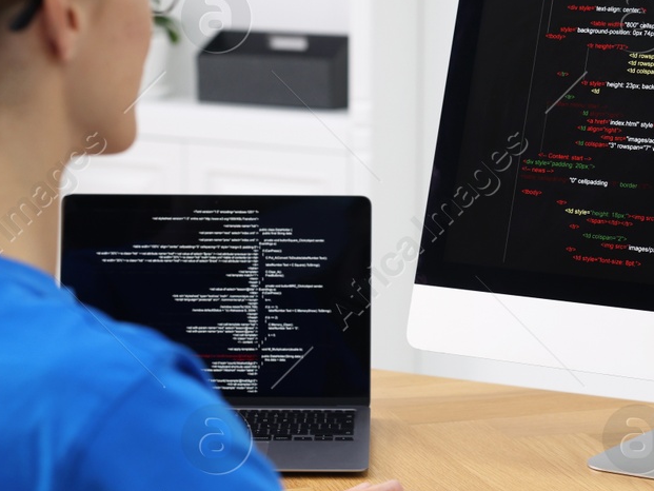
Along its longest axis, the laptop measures 0.35 meters.
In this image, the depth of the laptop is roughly 2.35 meters.
